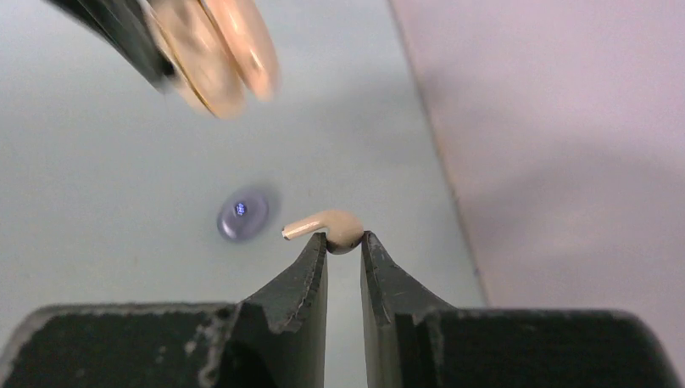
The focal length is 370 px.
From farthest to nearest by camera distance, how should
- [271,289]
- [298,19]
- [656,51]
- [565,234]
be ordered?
[298,19], [565,234], [656,51], [271,289]

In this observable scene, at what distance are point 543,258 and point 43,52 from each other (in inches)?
25.78

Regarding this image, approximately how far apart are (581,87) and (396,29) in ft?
1.06

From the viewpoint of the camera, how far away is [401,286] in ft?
0.29

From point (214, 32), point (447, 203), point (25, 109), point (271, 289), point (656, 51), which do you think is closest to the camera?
point (271, 289)

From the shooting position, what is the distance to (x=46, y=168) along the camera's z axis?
34.9cm

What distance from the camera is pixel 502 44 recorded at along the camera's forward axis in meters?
0.51

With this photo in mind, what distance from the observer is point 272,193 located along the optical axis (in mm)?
455

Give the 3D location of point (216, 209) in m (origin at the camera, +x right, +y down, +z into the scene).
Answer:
(-0.144, 0.018, 0.418)

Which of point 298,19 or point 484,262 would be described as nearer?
point 298,19

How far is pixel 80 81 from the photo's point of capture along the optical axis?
1.246 feet

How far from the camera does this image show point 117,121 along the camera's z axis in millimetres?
388

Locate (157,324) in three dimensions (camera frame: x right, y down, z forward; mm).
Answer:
(-17, 12, 33)

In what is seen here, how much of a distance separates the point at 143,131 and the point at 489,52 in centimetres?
46.9

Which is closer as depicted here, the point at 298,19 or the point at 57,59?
the point at 57,59

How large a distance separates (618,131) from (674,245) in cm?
14.0

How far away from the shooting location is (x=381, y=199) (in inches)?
21.12

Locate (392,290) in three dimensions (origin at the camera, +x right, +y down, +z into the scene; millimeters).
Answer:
(12, 23, 86)

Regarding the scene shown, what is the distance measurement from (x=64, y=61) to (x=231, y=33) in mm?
328

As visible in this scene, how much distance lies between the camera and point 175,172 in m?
0.41

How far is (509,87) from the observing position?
0.51 m

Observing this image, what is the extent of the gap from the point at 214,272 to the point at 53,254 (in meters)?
0.14

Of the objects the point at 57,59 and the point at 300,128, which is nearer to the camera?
the point at 57,59
